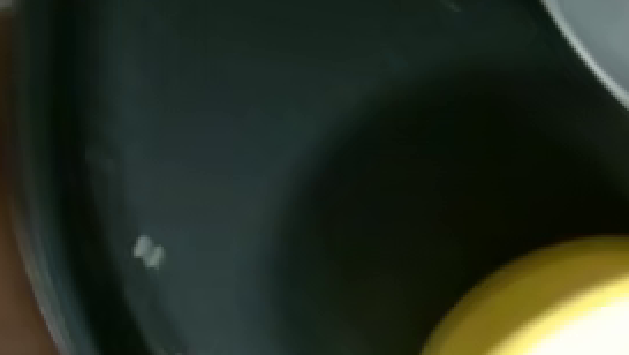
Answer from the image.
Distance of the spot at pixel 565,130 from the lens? 198 millimeters
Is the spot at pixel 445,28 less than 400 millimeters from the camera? yes
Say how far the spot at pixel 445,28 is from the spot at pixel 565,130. 41 millimeters
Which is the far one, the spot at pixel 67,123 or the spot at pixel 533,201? the spot at pixel 533,201
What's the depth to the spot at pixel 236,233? 195 millimeters
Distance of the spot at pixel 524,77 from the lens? 193 millimeters
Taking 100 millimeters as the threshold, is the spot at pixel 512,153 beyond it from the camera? yes
